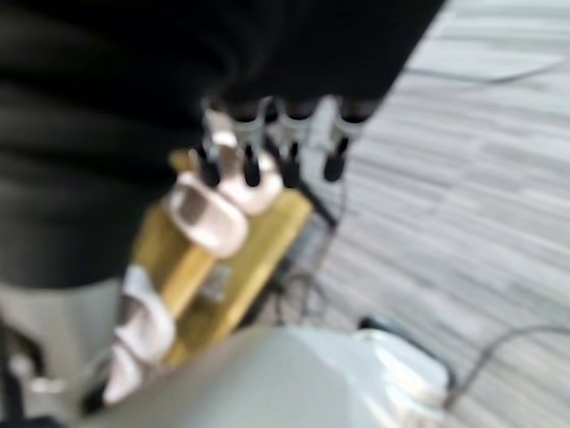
Point (344, 303) sits 67.0 cm from the camera.
Relative to the camera, point (335, 233) sits at a depth of 75.2 cm.
From where the picture was taken, point (443, 127) is about 71.3 cm away.
The picture puts point (164, 135) at a depth of 6.3 cm.
